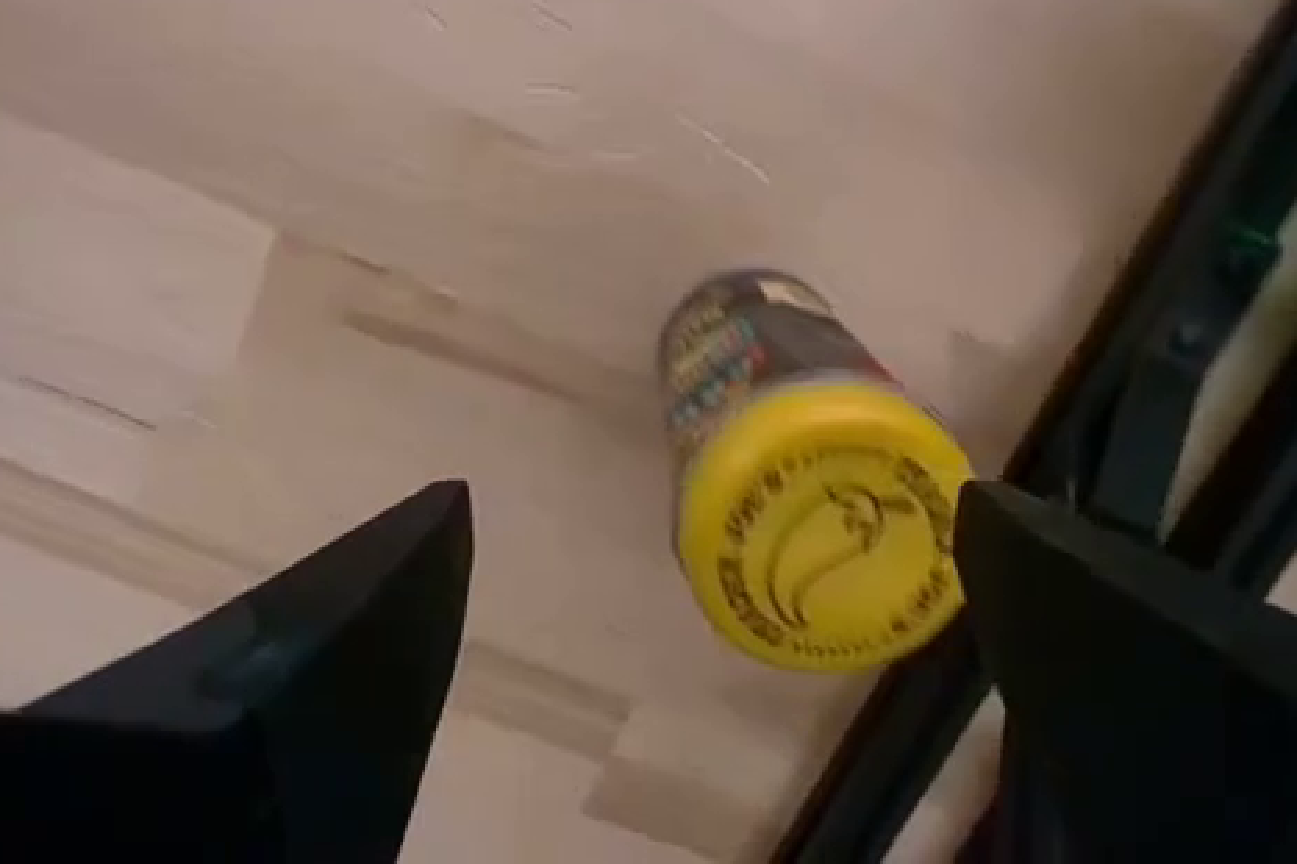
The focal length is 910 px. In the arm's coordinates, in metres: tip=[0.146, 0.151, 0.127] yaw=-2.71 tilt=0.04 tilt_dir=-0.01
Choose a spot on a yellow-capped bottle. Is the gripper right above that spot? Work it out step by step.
Yellow-capped bottle: at (815, 518)
Going straight down, the gripper lands at: (700, 250)
Offset right in the image ≈ 0.017 m
Offset up in the image ≈ -0.022 m
Image right, in the arm's axes = (cos(yaw), sin(yaw)) = (cos(-2.71), sin(-2.71)) = (-0.908, -0.418)
Image up, in the arm's axes = (-sin(yaw), cos(yaw)) = (0.418, -0.908)
Move = offset right × image right + offset up × image up = 0.017 × (-0.908, -0.418) + (-0.022) × (0.418, -0.908) = (-0.025, 0.013) m
Goal = tip + move = (0.146, 0.151) + (-0.025, 0.013) = (0.121, 0.164) m
Length of the move = √((-0.025)² + 0.013²) = 0.028 m
Lined up (within 0.02 m)? 0.028 ≥ 0.02, so no
